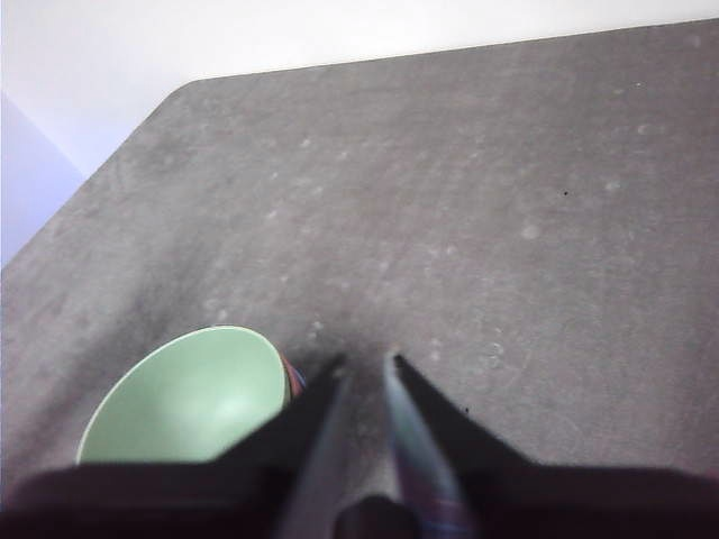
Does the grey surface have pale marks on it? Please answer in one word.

Yes

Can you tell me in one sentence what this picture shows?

A pale green bowl sits on a worn grey surface, with a dark, blurry gripper in the foreground.

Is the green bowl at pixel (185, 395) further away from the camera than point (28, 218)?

Nope.

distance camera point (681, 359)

I'd say 0.358 metres.

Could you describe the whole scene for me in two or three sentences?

A scuffed grey surface with scattered pale marks fills most of the view, with a white area beyond its far edge. A pale green bowl is toward the lower left, with a bit of red and blue showing beside it. The dark, out-of-focus fingers of a gripper reach in from the bottom.

